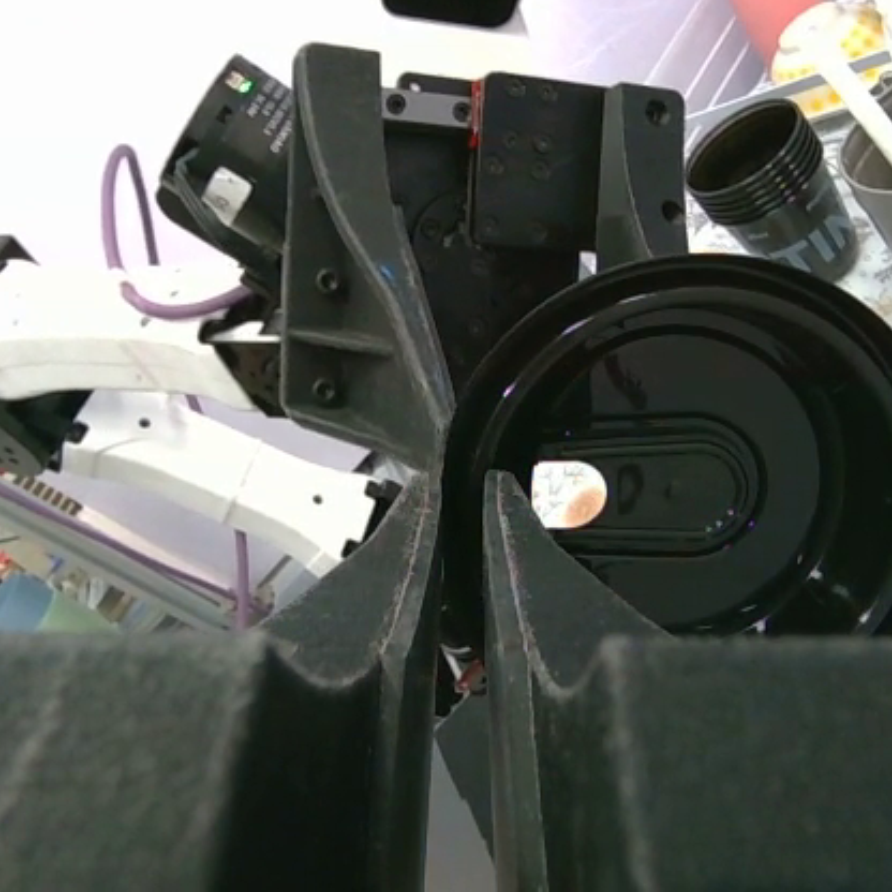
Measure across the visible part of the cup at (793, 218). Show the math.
True span ≈ 14.1 cm
Edges: (723, 121), (837, 279)
Span in the image = √((837 - 723)² + (279 - 121)²) = 195 px
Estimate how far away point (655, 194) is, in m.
0.234
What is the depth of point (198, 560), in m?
0.877
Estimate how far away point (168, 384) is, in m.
0.430
